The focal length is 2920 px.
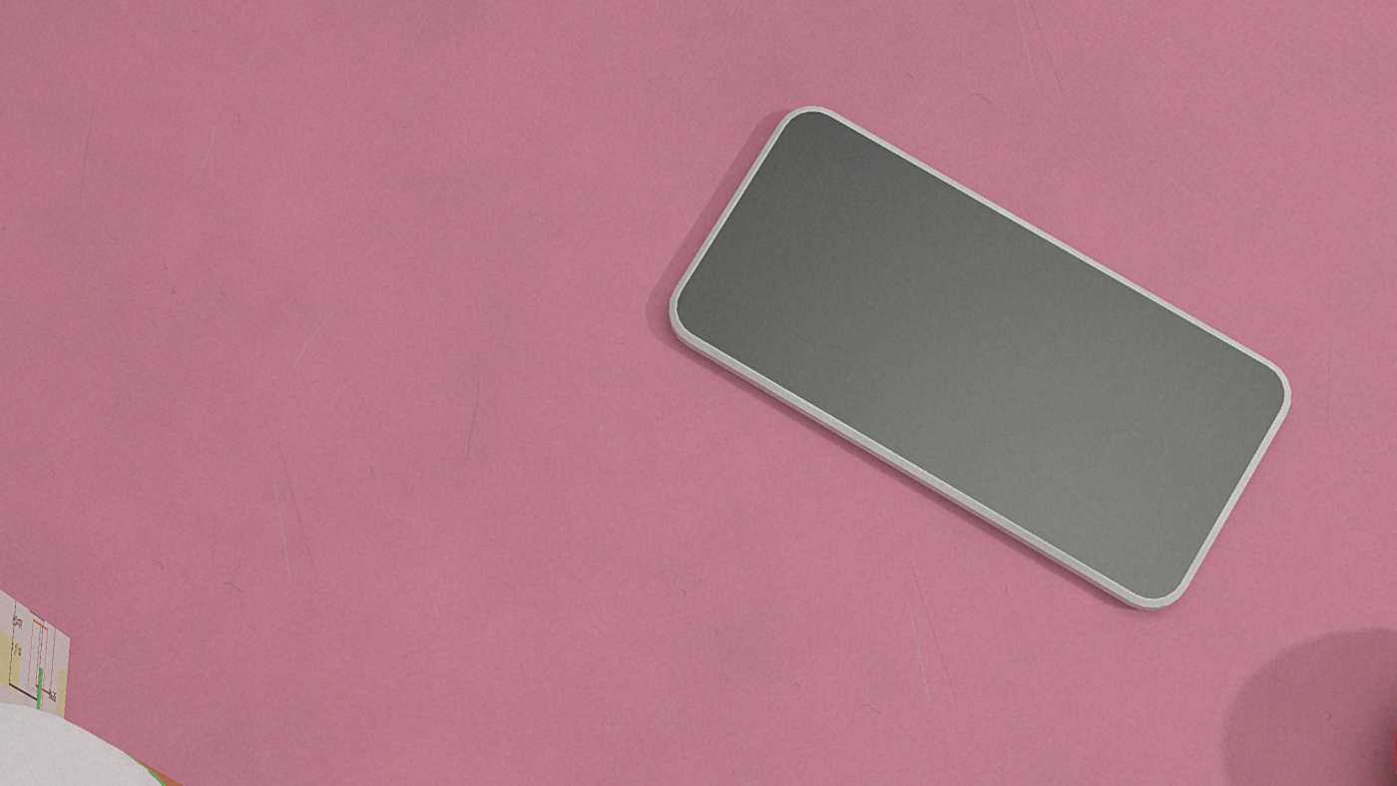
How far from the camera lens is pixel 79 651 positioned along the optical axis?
0.756 meters

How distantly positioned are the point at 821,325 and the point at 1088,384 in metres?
0.071

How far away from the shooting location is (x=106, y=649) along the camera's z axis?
756mm

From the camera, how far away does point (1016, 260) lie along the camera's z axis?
77.1cm

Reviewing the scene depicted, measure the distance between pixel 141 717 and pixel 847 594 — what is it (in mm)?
185

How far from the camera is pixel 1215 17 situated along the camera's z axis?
0.795 m

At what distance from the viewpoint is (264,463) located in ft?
2.518

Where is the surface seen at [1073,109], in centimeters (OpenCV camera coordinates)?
(10.1, -7.7, 78.9)

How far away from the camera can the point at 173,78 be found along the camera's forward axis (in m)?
0.792

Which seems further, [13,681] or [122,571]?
[122,571]

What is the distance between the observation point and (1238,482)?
757mm

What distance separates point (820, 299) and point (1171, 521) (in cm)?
10.8

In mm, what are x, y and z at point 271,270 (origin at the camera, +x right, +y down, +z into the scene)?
(-114, -33, 780)

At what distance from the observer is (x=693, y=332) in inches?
30.18

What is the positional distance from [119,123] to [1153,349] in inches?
11.15

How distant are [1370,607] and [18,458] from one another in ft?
1.165

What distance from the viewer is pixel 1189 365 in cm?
76.4

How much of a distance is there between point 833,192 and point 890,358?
4.8 centimetres

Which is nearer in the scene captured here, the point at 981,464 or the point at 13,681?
the point at 13,681

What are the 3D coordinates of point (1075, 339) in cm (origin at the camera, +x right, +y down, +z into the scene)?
(9.9, -1.4, 76.6)
